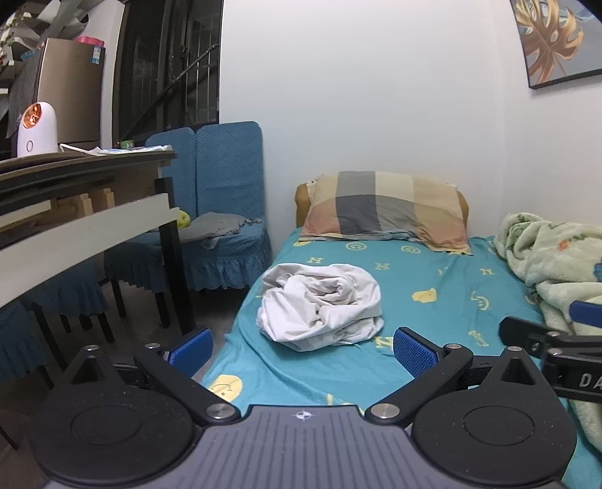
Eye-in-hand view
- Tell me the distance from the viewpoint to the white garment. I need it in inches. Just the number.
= 18.8
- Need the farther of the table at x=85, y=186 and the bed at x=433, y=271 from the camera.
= bed
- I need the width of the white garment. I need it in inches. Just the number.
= 8.6
